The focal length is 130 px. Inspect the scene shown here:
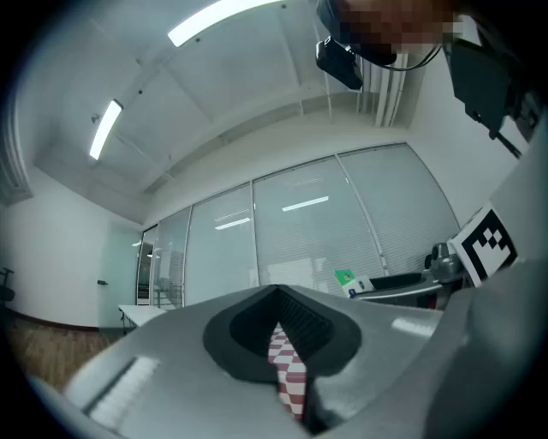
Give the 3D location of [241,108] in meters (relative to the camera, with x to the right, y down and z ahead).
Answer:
(-0.469, -1.562, 1.451)

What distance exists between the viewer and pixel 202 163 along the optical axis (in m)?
2.066

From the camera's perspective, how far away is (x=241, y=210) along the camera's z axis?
1398mm

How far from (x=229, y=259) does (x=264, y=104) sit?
6.569ft

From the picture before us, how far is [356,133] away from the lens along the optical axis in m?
1.306

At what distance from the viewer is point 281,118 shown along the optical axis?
1747 millimetres

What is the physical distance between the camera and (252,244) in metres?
1.211

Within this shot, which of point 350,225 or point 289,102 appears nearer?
point 350,225

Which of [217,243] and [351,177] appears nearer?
[351,177]

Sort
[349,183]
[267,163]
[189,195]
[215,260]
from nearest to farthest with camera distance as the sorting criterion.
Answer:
1. [349,183]
2. [215,260]
3. [267,163]
4. [189,195]

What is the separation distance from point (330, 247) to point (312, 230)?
0.683 feet

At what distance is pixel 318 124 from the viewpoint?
1.545 m

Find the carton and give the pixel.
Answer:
(346,278)

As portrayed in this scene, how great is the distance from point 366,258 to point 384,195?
60.4cm

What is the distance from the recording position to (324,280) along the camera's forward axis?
0.911m

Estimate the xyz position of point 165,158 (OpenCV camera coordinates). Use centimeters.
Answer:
(-202.9, -114.2, 183.1)

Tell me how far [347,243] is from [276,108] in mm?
2049

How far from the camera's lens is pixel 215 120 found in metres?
1.555
